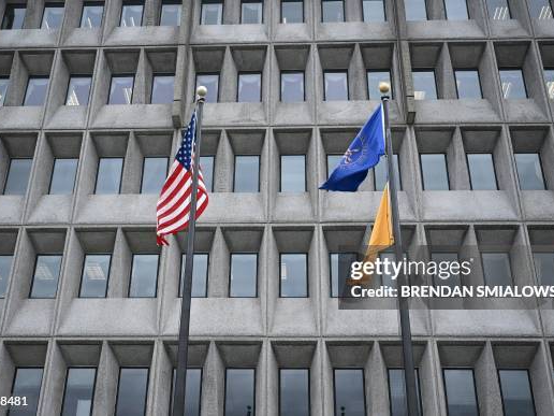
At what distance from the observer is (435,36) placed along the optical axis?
25.1m

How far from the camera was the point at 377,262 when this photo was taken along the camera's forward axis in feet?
72.4

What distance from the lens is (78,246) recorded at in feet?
73.7

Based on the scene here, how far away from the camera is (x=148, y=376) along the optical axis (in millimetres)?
21079

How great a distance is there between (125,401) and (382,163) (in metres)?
13.1

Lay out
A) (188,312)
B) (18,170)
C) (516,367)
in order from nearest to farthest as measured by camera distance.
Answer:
(188,312) → (516,367) → (18,170)

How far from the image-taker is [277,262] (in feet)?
73.4

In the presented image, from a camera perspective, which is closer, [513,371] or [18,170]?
[513,371]

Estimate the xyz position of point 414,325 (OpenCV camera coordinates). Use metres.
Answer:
(4.72, 4.01, 20.23)

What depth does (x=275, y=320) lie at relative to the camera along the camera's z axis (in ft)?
67.6

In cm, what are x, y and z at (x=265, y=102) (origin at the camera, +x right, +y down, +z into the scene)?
(-46, -432, 2428)

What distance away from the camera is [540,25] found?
25.0m

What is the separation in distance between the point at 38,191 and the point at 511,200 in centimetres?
1807

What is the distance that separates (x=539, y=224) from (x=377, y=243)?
32.2ft

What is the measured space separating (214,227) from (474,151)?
11.0m

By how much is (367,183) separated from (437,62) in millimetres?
6791

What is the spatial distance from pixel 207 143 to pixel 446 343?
38.9ft

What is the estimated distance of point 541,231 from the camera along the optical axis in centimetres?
2157

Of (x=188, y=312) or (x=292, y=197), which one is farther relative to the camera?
(x=292, y=197)

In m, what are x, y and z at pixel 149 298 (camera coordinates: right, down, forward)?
(-4.63, 3.28, 21.56)

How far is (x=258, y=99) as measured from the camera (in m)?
25.3

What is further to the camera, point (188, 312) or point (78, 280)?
point (78, 280)

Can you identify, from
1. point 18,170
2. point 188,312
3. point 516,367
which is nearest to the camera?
point 188,312
